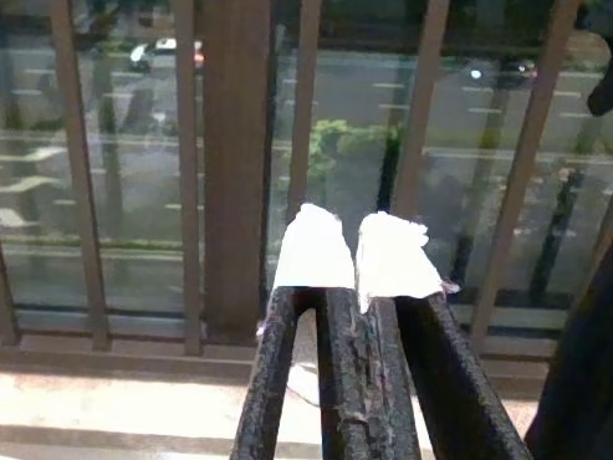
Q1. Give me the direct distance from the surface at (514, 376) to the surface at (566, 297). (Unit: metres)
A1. Roughly 0.129 m.

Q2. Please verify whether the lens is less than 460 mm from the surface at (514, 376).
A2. Nope.

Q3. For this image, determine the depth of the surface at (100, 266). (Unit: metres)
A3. Roughly 1.056 m.

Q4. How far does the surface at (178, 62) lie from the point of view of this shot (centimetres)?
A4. Roughly 85.8 cm.

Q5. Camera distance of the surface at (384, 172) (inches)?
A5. Roughly 37.8 in.

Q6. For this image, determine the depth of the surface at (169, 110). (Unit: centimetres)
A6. Roughly 92.2 cm.

